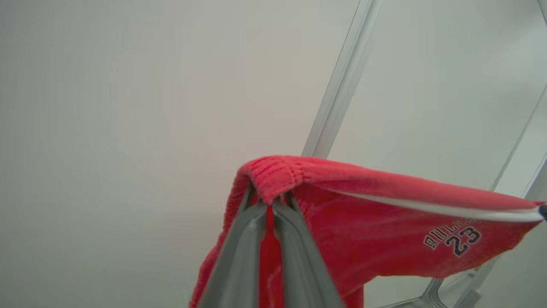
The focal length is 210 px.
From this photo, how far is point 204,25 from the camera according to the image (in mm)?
293

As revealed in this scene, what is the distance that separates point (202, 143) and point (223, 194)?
0.110 metres

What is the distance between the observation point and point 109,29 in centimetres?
24.8

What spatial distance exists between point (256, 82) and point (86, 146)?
26.6cm

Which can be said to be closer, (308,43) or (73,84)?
(73,84)

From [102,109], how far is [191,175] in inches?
6.06

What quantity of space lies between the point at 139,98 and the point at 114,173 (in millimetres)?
117

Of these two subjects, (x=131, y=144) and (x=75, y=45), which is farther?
(x=131, y=144)

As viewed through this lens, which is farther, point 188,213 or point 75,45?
point 188,213

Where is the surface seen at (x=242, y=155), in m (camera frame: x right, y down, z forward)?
(-0.055, -0.015, 0.393)

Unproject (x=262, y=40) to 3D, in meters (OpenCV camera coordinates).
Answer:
(-0.015, -0.199, 0.336)

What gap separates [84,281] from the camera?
1.102 feet

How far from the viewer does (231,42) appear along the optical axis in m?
0.317

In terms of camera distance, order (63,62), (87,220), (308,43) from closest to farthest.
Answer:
(63,62) → (87,220) → (308,43)

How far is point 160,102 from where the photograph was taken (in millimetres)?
303

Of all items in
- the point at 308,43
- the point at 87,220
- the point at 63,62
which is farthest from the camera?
the point at 308,43

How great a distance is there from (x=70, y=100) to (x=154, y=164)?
13.0 centimetres

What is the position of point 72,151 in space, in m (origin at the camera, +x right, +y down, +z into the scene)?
(-0.268, -0.017, 0.274)

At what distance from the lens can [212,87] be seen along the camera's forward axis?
0.328 m

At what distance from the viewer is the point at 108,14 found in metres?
0.243

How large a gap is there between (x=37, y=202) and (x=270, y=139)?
36.0 centimetres

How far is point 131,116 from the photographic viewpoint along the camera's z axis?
0.959ft

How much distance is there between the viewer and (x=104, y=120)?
279 mm
